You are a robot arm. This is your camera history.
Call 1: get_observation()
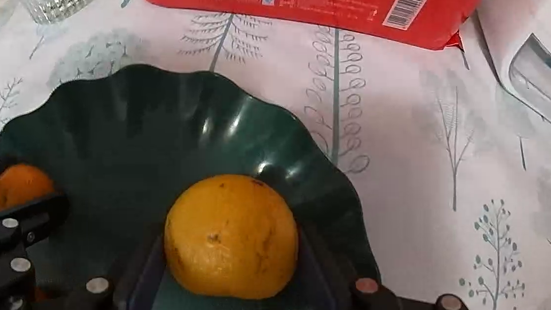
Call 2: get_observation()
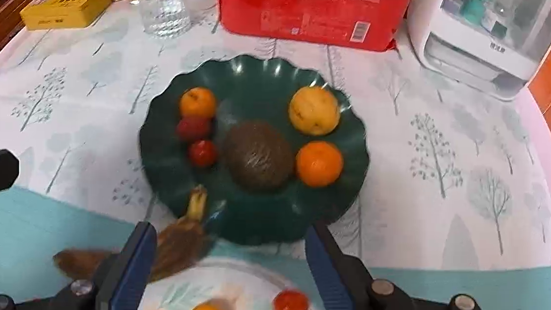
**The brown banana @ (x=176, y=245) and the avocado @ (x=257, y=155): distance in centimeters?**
10.0 cm

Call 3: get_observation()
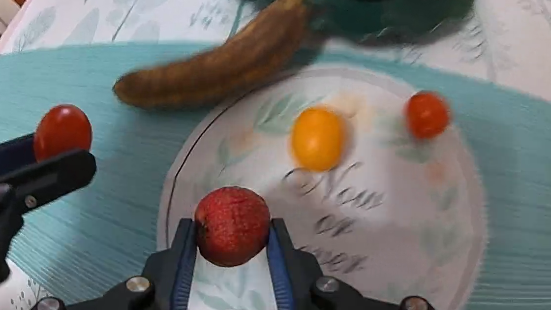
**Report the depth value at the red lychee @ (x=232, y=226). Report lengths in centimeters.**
10.6 cm

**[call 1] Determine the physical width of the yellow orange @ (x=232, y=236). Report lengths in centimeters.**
4.9 cm

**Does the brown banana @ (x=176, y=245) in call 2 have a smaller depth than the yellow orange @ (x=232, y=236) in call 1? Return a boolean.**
false

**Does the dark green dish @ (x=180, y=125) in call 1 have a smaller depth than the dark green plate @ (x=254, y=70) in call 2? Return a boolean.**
true

